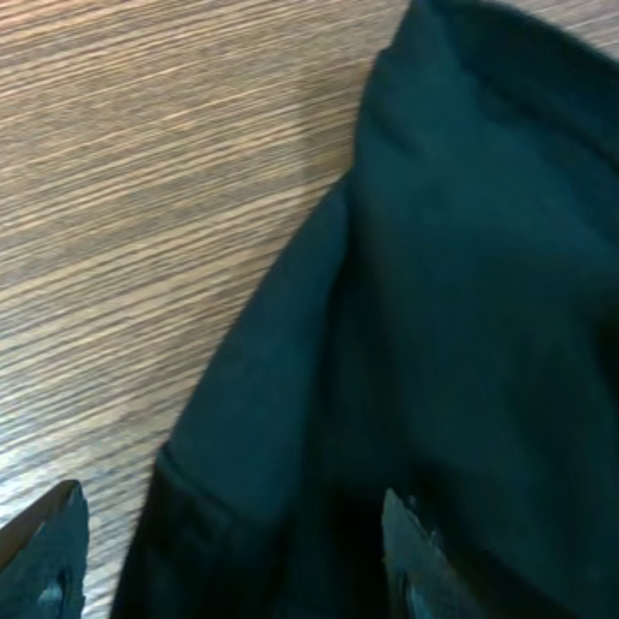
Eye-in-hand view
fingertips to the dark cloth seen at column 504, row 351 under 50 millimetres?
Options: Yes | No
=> No
